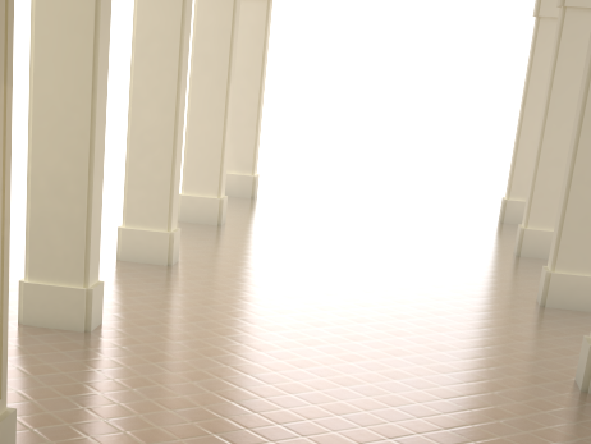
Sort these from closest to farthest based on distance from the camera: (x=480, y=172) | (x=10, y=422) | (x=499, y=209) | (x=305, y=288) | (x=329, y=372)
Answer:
(x=10, y=422)
(x=329, y=372)
(x=305, y=288)
(x=499, y=209)
(x=480, y=172)

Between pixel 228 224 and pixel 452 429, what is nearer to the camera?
pixel 452 429

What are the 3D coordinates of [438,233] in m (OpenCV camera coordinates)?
(2.39, 0.23, 19.59)

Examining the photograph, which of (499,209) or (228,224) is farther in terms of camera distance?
(499,209)

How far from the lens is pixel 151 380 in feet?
30.7

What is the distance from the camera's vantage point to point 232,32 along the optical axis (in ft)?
59.0

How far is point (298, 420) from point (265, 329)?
2944 mm

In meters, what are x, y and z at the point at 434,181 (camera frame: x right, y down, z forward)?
(3.33, -0.92, 28.45)

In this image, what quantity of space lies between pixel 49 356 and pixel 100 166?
2002 millimetres

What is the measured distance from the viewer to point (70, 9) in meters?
10.4

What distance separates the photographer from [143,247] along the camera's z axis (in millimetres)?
14532

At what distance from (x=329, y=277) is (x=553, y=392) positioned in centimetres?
498

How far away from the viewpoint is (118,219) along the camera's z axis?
18.0 m

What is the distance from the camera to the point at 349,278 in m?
14.8

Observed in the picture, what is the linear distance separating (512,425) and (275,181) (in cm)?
1671

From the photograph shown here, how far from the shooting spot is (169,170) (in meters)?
14.4

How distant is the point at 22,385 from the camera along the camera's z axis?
29.0 ft

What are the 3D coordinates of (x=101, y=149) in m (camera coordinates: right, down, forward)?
(-1.83, -0.69, 10.82)

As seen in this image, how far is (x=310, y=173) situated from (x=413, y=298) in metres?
14.1

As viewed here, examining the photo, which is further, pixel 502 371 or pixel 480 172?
pixel 480 172

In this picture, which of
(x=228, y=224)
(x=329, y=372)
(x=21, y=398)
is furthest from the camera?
(x=228, y=224)

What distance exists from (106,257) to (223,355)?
4711 millimetres

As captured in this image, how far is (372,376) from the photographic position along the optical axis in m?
10.2
